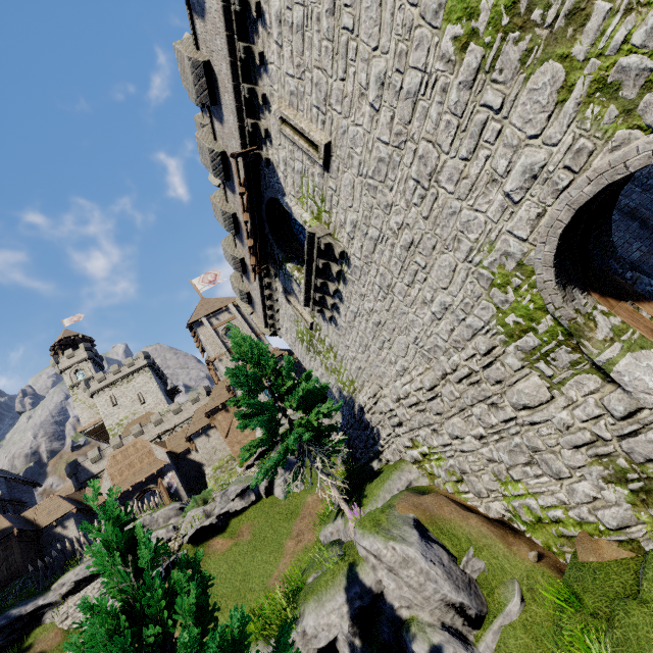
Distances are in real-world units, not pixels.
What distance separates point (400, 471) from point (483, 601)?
500 centimetres

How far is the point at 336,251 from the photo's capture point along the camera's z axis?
34.4 feet

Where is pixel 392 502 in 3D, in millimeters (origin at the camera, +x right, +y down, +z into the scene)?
(1894, 5066, 9398)

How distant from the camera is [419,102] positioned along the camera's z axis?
19.8ft

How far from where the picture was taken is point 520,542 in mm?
7773

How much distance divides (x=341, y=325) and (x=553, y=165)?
364 inches

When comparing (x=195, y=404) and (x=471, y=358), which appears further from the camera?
(x=195, y=404)

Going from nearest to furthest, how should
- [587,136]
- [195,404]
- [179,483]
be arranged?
[587,136] < [179,483] < [195,404]

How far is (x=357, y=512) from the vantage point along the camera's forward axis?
10.3 meters

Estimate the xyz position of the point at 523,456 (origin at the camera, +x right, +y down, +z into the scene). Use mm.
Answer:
(4526, 2982, 7484)

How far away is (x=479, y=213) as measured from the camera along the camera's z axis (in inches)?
242

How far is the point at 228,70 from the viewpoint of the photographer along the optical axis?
1017 centimetres

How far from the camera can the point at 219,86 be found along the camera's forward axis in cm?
1107

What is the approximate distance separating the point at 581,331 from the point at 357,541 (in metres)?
7.20

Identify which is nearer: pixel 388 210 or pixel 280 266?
pixel 388 210

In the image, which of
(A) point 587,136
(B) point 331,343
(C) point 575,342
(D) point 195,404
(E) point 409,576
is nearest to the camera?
(A) point 587,136

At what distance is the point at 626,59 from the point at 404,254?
4.94 metres

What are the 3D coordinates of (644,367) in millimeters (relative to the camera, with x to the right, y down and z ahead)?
(4955, 644, 5090)

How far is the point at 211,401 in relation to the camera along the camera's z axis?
35.4 m

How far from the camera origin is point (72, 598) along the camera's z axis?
2183cm

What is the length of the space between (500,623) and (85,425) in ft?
224

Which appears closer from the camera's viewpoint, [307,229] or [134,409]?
[307,229]

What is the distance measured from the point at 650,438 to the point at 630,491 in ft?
4.33
